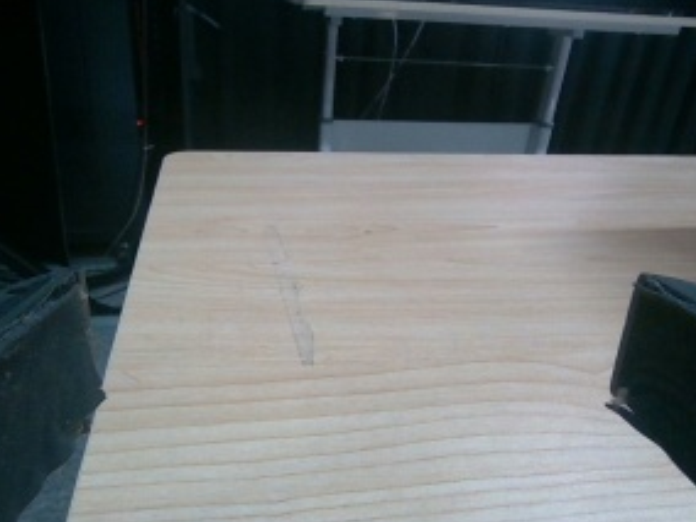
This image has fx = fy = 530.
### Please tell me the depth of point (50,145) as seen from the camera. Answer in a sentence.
The distance between the lens and point (50,145) is 1.008 m.

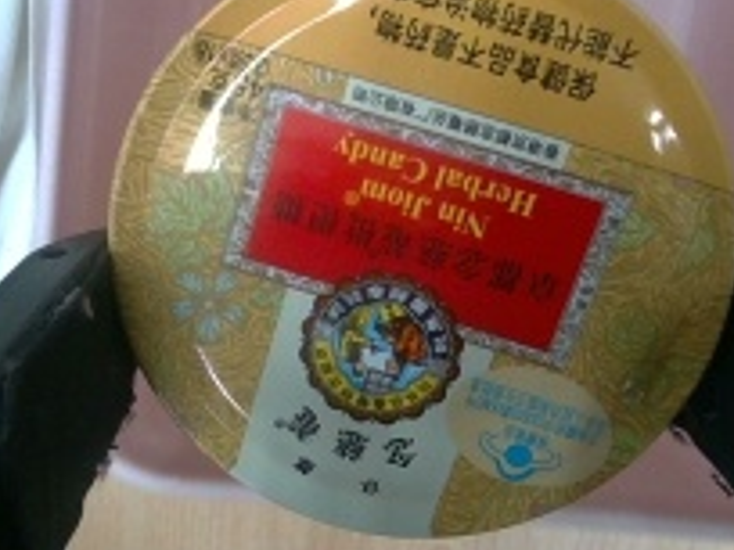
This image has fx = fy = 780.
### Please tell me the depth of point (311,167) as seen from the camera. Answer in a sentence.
The distance between the lens and point (311,167) is 0.081 m.

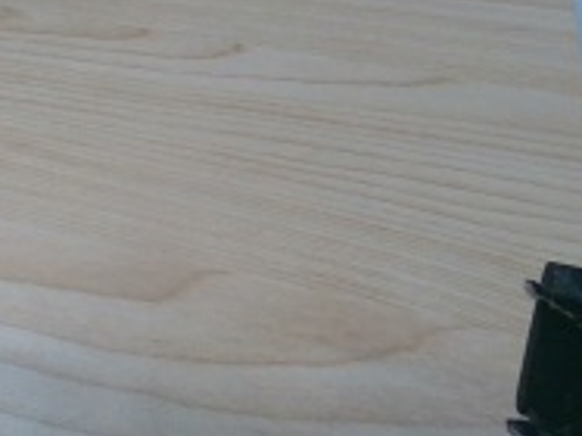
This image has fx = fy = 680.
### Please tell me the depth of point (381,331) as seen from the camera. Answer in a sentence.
The distance between the lens and point (381,331) is 0.152 m.

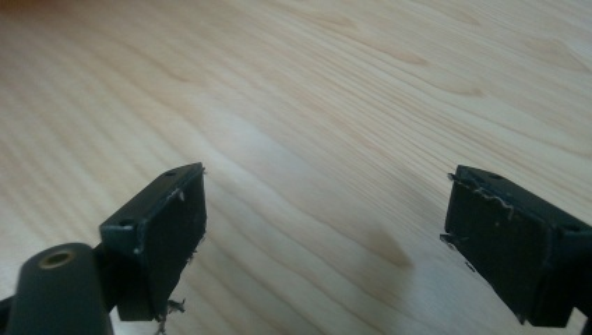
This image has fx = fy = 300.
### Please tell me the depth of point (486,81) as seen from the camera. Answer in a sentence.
The distance between the lens and point (486,81) is 0.166 m.

